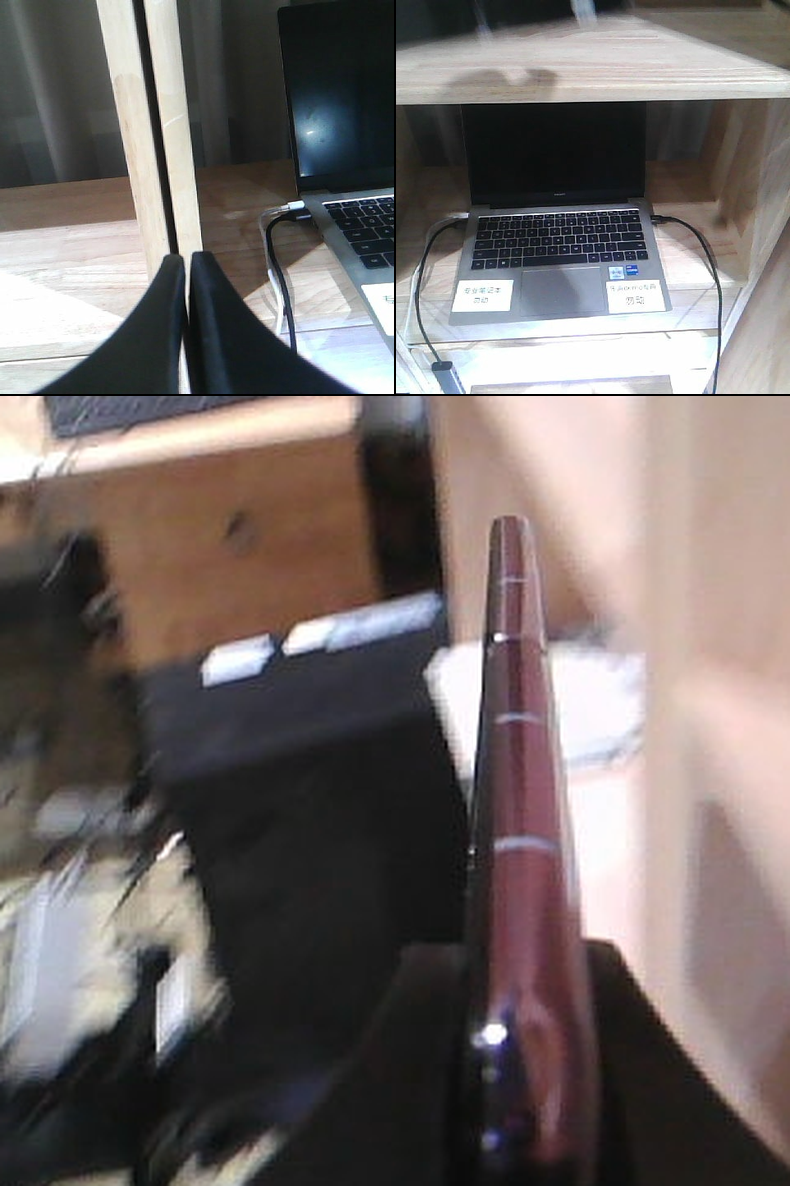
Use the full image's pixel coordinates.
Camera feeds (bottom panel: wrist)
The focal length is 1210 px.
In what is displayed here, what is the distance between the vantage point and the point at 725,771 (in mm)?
417

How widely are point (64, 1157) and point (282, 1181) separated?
18.76 inches

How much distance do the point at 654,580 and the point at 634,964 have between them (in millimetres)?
218

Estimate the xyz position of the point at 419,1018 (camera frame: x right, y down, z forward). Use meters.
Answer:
(0.002, 0.018, 0.099)

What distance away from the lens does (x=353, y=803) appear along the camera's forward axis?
49.31 inches

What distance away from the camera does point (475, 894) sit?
0.10 metres

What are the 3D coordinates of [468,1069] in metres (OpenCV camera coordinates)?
(0.005, 0.020, 0.090)

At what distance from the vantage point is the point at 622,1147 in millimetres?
81

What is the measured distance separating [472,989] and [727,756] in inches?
13.47

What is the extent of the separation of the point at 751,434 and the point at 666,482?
0.104 feet

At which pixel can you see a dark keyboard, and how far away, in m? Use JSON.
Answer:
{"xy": [179, 402], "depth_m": 1.656}

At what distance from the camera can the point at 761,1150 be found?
0.08 metres

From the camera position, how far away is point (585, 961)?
0.10 m

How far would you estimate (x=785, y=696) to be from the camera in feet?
1.44

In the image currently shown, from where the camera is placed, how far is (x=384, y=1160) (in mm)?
79
